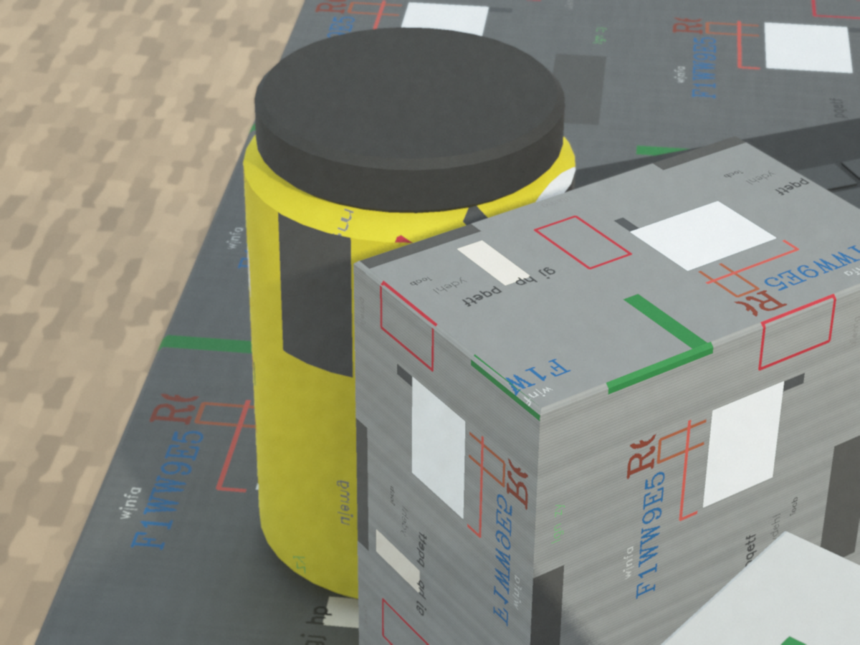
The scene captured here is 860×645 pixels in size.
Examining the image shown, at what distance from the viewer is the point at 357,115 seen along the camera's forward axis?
1.675 ft

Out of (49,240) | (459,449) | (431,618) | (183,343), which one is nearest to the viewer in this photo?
(459,449)

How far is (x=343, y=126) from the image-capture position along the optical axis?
1.658ft

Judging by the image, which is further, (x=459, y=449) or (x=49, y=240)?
(x=49, y=240)

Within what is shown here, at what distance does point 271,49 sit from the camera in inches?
120.93

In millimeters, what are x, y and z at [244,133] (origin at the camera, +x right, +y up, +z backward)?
(-254, 259, -2845)

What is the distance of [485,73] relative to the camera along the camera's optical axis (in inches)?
20.90

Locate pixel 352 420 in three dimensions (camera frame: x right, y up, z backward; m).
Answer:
(-0.020, -0.025, -0.529)

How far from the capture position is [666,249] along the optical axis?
0.402 meters

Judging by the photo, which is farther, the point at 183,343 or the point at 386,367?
the point at 183,343

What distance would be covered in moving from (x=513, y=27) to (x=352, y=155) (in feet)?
1.330

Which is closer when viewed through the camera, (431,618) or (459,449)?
(459,449)

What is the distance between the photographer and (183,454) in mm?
625

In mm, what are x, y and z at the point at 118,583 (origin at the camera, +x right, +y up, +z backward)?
(-86, -72, -574)

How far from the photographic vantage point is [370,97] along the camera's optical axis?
1.701 ft

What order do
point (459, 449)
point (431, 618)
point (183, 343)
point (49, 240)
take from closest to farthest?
1. point (459, 449)
2. point (431, 618)
3. point (183, 343)
4. point (49, 240)

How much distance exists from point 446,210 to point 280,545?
0.402 ft

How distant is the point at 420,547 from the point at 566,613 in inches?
1.49

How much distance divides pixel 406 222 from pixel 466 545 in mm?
126

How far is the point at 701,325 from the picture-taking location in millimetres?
378

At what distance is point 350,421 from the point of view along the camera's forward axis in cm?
52.9

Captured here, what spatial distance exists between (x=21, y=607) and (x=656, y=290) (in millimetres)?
1700
